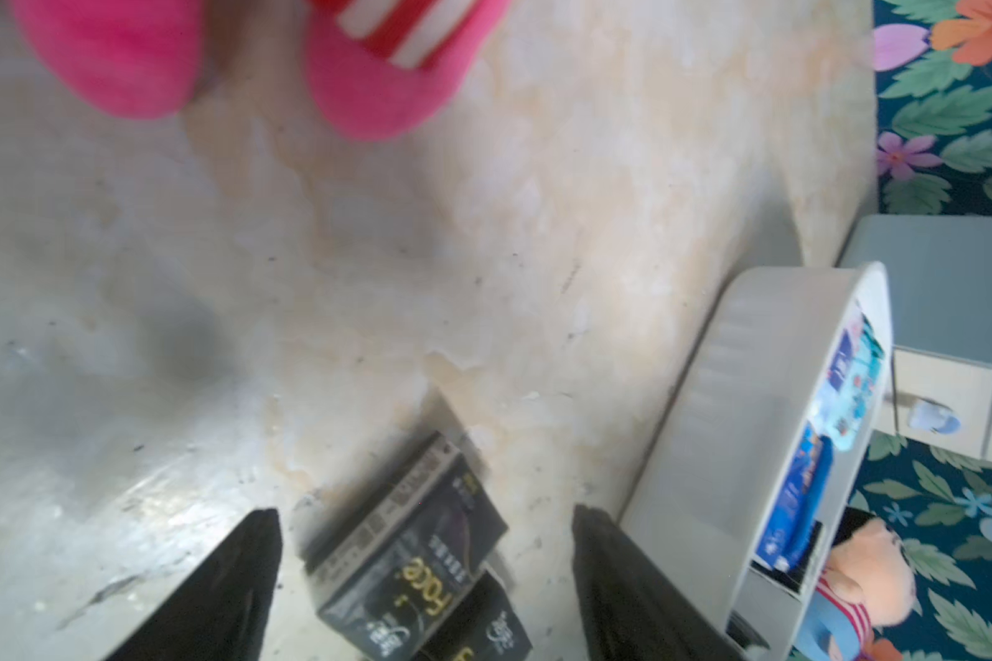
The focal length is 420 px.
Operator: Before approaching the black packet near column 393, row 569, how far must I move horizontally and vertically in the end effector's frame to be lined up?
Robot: 1.3 cm to the left; 4.4 cm down
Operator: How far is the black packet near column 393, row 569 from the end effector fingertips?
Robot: 5.0 cm
